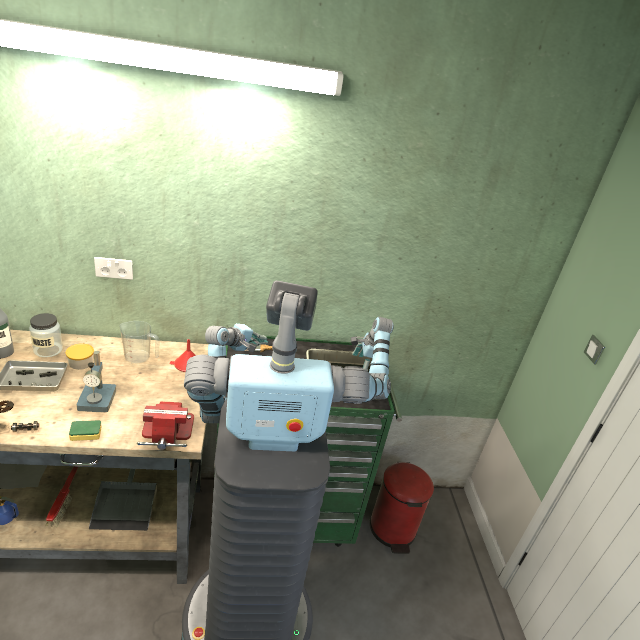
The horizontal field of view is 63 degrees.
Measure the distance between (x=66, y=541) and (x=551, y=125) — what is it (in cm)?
253.2

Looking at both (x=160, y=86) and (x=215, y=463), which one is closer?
(x=215, y=463)

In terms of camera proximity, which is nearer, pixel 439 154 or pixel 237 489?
pixel 237 489

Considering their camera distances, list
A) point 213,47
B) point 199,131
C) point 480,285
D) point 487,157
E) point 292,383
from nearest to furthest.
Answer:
1. point 292,383
2. point 213,47
3. point 199,131
4. point 487,157
5. point 480,285

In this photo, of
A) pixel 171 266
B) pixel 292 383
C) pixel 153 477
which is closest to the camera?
pixel 292 383

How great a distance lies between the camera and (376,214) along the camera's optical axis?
2074mm

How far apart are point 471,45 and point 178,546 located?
7.293ft

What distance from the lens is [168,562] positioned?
2388 mm

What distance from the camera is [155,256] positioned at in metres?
2.096

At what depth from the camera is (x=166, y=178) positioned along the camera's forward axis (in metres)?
1.932

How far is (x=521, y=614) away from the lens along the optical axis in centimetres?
237.4

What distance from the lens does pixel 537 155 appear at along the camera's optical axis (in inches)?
78.57

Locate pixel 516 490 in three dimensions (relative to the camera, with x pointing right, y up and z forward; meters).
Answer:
(0.947, -0.822, 2.497)

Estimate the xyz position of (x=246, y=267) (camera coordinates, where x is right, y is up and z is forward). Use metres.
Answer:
(-0.306, 0.218, 2.155)

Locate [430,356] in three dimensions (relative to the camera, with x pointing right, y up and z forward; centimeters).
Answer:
(53.0, -17.5, 248.4)

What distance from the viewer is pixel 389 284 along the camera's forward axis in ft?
7.389

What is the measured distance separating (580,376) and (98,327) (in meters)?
2.034

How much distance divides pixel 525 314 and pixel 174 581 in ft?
6.560

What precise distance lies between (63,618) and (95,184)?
1.751m

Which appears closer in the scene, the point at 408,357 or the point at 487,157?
the point at 487,157

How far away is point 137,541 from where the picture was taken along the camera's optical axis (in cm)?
219.0

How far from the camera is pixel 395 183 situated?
201.1cm

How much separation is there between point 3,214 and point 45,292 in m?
0.346
